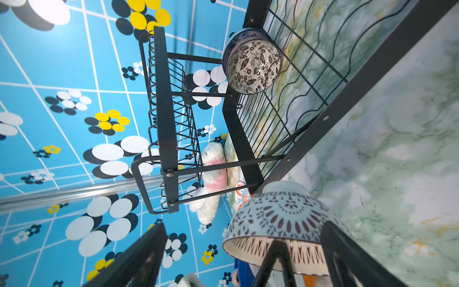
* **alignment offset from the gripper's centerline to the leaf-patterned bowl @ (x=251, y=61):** 2.2 cm to the right / 7.8 cm up
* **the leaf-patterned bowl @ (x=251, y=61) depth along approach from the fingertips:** 28.6 cm
